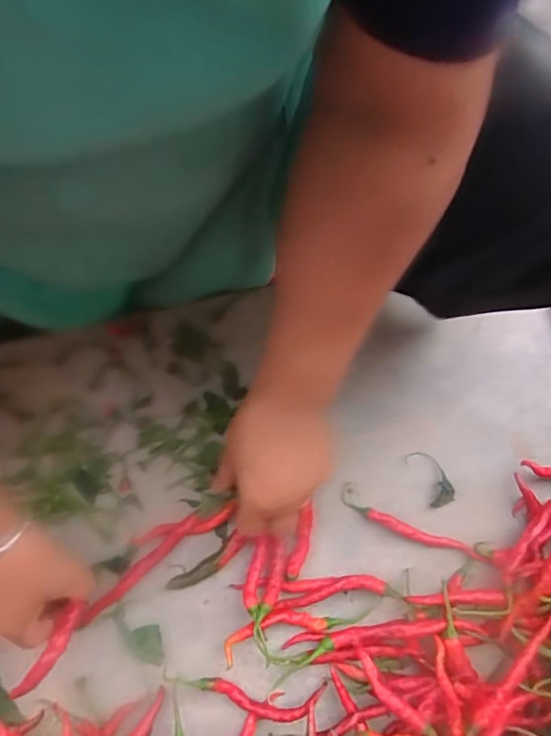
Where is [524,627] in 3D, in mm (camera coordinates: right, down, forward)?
(207, 215, 450)

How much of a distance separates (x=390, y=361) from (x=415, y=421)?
0.202ft

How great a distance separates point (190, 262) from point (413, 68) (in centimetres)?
26.9

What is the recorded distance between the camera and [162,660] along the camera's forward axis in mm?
452

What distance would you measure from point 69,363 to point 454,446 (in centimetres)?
36.4

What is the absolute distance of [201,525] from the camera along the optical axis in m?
0.470

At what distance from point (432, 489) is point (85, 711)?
343 millimetres

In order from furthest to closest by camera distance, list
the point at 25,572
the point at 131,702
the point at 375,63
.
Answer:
the point at 131,702 > the point at 25,572 > the point at 375,63

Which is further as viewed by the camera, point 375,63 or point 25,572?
point 25,572

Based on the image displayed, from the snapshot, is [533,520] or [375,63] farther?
[533,520]

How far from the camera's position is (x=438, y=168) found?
25.8 centimetres

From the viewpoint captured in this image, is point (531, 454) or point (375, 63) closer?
point (375, 63)

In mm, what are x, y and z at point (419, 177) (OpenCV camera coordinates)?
(68, -90, 258)

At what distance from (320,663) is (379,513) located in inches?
5.23

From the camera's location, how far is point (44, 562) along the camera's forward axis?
37.3 centimetres

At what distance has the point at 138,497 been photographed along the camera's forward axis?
0.483 metres

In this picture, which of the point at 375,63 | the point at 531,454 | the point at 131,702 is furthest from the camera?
the point at 531,454

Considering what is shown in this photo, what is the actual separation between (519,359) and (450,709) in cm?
31.4

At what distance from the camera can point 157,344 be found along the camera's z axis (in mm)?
512

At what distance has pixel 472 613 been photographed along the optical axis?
1.503 ft

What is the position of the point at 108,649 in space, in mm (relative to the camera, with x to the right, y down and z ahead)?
(-140, 235, 454)

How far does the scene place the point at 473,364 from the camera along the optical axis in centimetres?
53.5

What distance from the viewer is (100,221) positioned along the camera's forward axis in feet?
1.141
